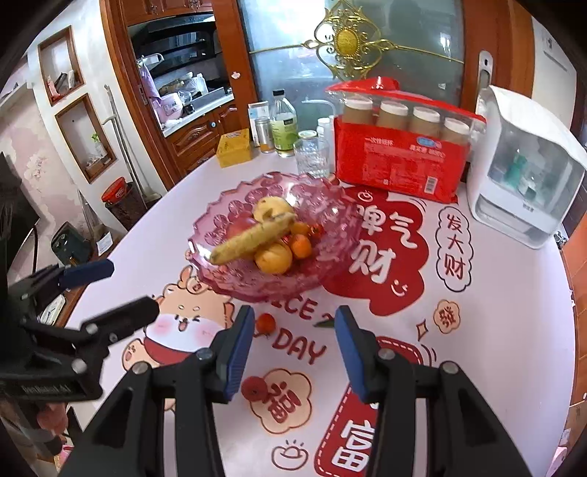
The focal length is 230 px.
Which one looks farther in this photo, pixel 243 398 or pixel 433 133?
pixel 433 133

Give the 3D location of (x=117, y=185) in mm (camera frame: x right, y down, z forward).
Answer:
(-1110, -424, 1038)

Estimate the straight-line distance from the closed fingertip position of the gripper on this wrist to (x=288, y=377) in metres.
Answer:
0.183

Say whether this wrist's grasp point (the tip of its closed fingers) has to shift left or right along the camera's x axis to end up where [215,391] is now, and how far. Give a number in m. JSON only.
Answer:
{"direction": "left", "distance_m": 0.029}

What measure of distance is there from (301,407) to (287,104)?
0.647 metres

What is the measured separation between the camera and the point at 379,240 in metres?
0.382

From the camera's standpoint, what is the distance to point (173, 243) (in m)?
0.447

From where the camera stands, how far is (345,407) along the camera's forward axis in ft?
0.741

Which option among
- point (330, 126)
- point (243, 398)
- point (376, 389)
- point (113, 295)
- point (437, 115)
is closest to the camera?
point (376, 389)

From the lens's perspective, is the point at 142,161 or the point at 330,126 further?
the point at 142,161

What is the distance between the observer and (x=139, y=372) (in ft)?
0.199

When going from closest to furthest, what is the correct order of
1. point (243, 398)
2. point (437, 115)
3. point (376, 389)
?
point (376, 389) → point (243, 398) → point (437, 115)

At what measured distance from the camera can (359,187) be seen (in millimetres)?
482

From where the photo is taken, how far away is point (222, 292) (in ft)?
0.899

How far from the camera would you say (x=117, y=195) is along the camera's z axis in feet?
3.402

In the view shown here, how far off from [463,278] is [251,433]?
0.407m

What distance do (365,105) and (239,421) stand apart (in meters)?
0.551

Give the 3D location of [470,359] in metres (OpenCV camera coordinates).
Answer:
(0.257, 0.157, 0.224)

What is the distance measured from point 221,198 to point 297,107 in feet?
1.328

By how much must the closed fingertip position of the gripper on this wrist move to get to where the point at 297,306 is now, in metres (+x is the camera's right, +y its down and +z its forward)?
(0.004, 0.043, 0.196)

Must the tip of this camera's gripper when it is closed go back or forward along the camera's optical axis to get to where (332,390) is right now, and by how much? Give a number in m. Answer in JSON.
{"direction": "forward", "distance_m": 0.114}

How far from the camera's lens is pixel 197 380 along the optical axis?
6.2 cm

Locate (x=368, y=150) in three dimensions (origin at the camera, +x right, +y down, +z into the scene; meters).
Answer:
(0.147, -0.202, 0.398)

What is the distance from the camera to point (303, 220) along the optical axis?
41.7cm

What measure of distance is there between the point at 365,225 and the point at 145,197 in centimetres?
158.9

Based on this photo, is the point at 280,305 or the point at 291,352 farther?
the point at 280,305

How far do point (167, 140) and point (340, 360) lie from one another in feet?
4.867
